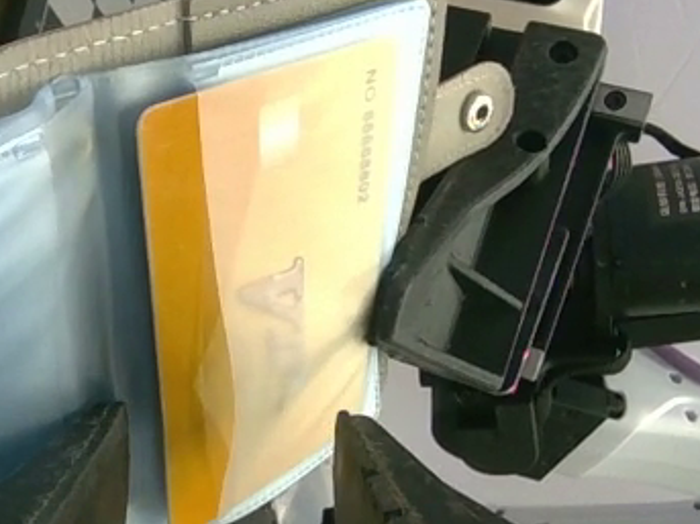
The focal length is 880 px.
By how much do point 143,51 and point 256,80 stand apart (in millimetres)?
17

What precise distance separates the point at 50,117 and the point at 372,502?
0.060 meters

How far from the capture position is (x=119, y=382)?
0.130 meters

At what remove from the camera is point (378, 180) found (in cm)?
15.8

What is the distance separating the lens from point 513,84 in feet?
0.794

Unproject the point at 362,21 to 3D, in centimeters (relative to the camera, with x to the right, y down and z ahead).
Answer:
(0.1, -3.6, 13.6)

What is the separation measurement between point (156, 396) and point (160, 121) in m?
0.045

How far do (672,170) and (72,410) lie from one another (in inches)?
10.36

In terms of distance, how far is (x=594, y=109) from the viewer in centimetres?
26.1

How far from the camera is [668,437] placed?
0.393 metres

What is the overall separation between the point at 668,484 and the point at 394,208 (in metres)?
0.303

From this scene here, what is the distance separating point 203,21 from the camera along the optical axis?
118 millimetres

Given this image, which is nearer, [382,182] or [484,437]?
[382,182]

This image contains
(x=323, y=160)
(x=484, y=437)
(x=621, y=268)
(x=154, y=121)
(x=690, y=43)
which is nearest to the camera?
(x=154, y=121)

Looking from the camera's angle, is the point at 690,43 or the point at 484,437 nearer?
the point at 484,437

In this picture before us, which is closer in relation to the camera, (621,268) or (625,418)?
(621,268)

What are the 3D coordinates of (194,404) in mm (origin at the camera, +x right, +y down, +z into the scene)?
(-25, 23, 140)

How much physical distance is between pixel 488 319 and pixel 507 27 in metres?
0.092

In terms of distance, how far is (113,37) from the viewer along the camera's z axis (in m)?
0.108

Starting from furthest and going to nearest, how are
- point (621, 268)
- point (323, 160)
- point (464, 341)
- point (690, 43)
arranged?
point (690, 43) → point (621, 268) → point (464, 341) → point (323, 160)

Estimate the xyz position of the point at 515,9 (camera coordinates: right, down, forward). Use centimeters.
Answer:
(4.9, -7.6, 27.9)

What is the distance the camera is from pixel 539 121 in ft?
0.770

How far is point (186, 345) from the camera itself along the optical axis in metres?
0.133
